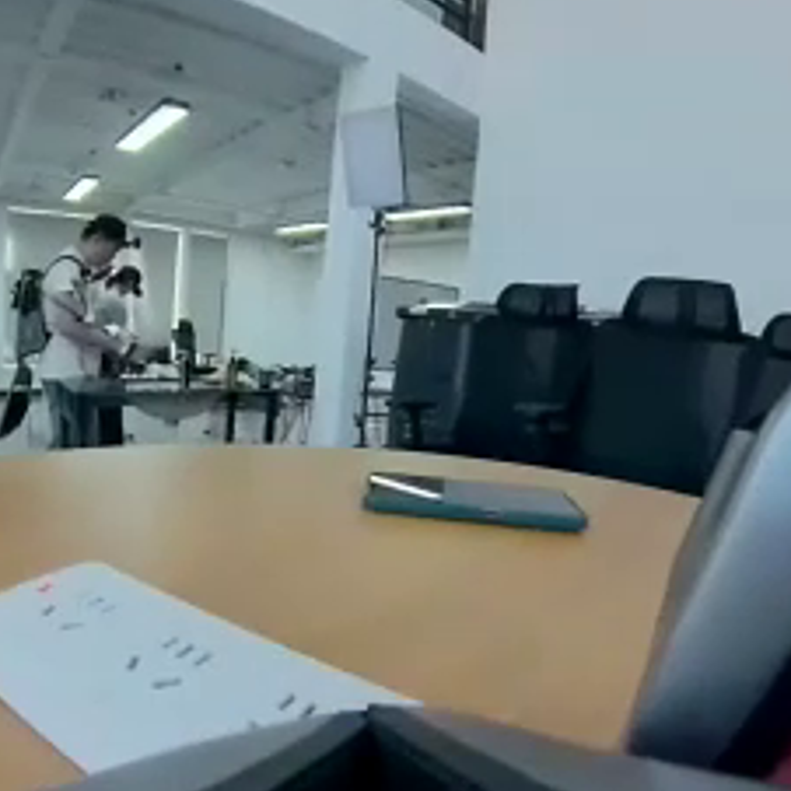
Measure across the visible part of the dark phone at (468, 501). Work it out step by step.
True span ≈ 17.1 cm
Edge pixels: (364, 490), (587, 515)
Span in pixels = √((587 − 364)² + (515 − 490)²) = 224 px
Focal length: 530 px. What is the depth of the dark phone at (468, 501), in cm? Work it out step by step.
Depth = focal length × true span ÷ span in pixels = 530 × 17.1 ÷ 224 = 40.5 cm
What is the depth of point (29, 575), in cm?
22.8
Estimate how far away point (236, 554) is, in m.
0.28
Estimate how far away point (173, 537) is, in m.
0.30
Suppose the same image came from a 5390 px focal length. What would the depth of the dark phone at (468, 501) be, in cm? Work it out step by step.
Depth = focal length × true span ÷ span in pixels = 5390 × 17.1 ÷ 224 = 411.5 cm
